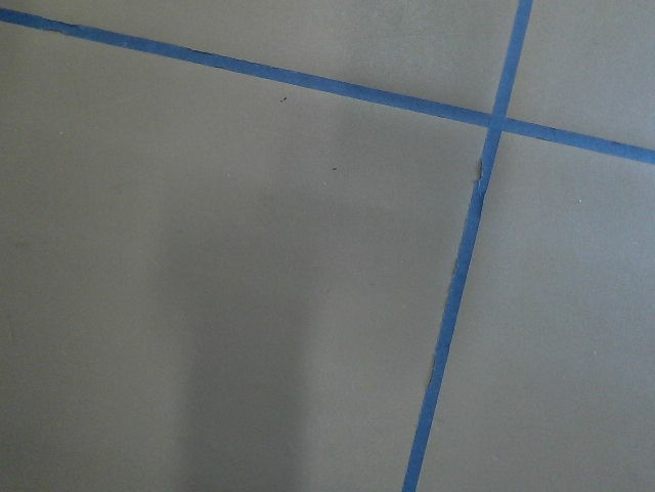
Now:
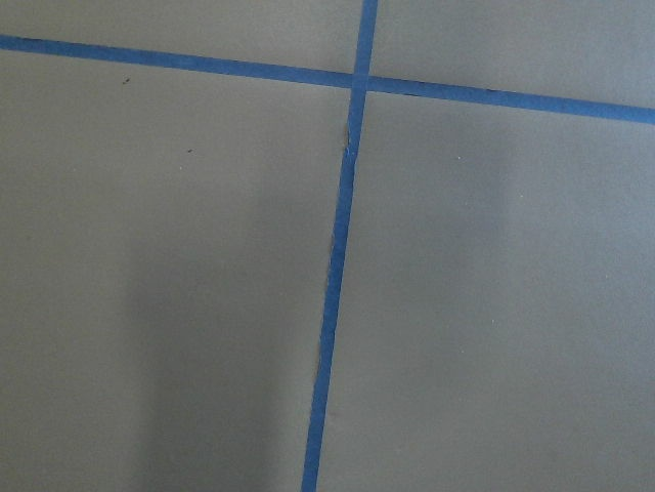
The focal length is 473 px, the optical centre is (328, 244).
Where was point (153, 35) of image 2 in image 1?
[312, 61]
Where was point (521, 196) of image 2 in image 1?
[633, 241]
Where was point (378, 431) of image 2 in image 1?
[479, 439]
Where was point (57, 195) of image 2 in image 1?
[211, 196]
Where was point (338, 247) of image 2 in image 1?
[460, 270]
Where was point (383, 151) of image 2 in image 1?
[511, 187]
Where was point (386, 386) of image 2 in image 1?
[490, 400]
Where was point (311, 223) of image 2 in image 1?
[438, 246]
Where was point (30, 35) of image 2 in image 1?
[200, 49]
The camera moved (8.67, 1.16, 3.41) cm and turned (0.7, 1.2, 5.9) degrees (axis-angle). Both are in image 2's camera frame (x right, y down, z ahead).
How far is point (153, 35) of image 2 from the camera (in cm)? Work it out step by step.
Same point in image 1: (312, 61)
Lens distortion: small
Corrected for the turn = (312, 61) rotated by (-0.7, -1.2, -5.9) degrees = (284, 70)
Parallax in x = 284 - 153 = 131 px
Pixels from centre = 284 - 328 = -44 px
Depth = (focal length * move right - pixels from centre * move ahead) / parallax = (473 * 8.67 - (-44) * 3.41) / 131 = (4100.91 - (-150.04)) / 131 = 4250.95 / 131 = 32.4 cm
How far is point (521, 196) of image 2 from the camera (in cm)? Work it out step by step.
Same point in image 1: (633, 241)
Lens distortion: small
Corrected for the turn = (633, 241) rotated by (-0.7, -1.2, -5.9) degrees = (617, 216)
Parallax in x = 617 - 521 = 96 px
Pixels from centre = 617 - 328 = 289 px
Depth = (focal length * move right - pixels from centre * move ahead) / parallax = (473 * 8.67 - 289 * 3.41) / 96 = (4100.91 - 985.49) / 96 = 3115.42 / 96 = 32.5 cm
